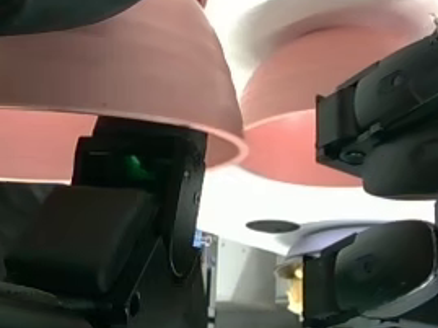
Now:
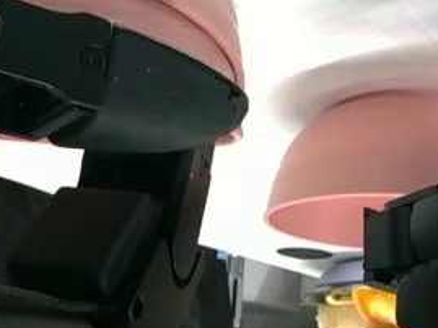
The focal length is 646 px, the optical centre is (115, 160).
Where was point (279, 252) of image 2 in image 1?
[248, 226]
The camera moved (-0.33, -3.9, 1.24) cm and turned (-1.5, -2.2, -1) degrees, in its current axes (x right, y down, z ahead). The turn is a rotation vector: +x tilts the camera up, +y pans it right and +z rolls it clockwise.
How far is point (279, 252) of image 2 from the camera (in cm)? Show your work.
Match in image 1: (248, 226)
Lens distortion: small
With the camera's turn undone = (248, 226) rotated by (1.5, 2.2, 1) degrees = (273, 212)
Disparity in y = 212 - 252 = -40 px
Pixels from centre = 212 - 160 = 52 px
Depth = (focal length * move down - pixels from centre * move ahead) / disparity = (646 * (-3.9) - 52 * 1.24) / (-40) = (-2519.4 - 64.48) / (-40) = -2583.88 / (-40) = 64.6 cm
